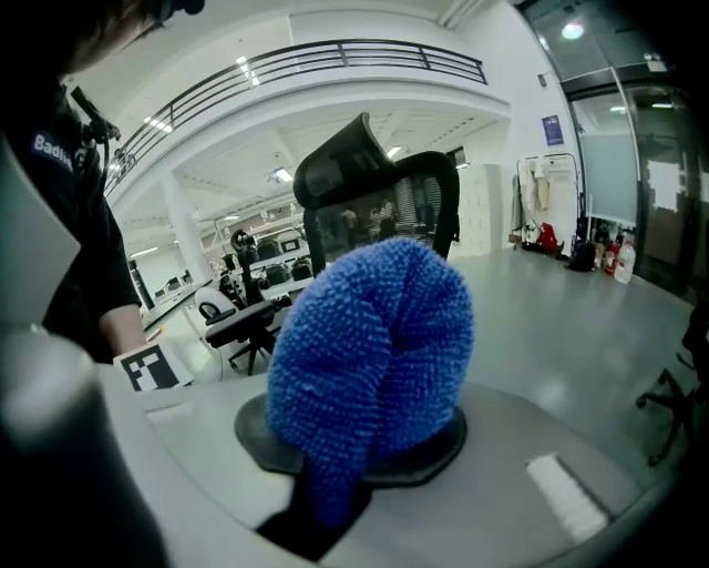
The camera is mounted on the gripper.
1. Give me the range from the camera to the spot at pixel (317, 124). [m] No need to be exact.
2.2
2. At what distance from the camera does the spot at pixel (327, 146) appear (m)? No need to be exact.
0.4
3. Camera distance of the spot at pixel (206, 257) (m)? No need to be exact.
1.9
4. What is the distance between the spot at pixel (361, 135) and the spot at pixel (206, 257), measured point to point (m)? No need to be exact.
2.7
